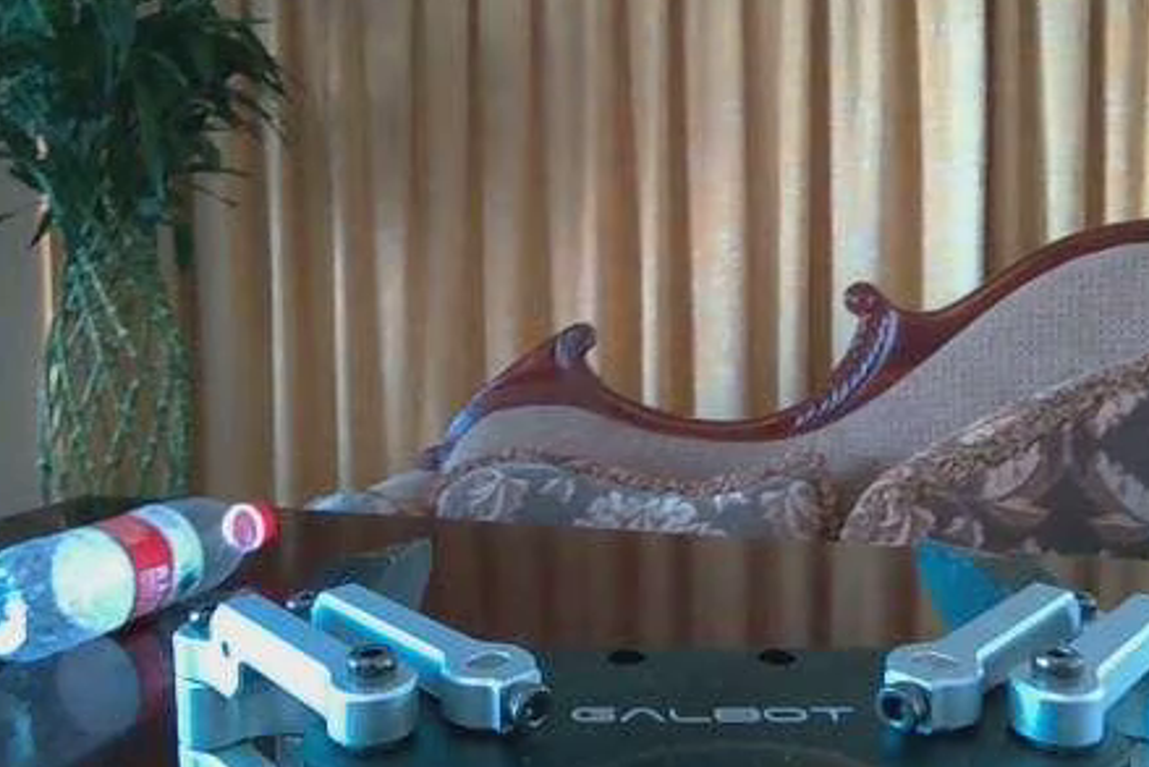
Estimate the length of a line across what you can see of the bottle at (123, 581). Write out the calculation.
True span ≈ 5.7 cm
Edges: (101, 523), (136, 616)
Apparent span = √((136 − 101)² + (616 − 523)²) = 99 px
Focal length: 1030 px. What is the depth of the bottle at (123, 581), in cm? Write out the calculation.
Depth = focal length × true span ÷ apparent span = 1030 × 5.7 ÷ 99 = 59.3 cm
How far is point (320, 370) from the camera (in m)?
2.832
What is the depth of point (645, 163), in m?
2.555
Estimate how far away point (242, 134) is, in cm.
285.0
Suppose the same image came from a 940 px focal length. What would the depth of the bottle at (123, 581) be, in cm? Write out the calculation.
Depth = focal length × true span ÷ apparent span = 940 × 5.7 ÷ 99 = 54.1 cm
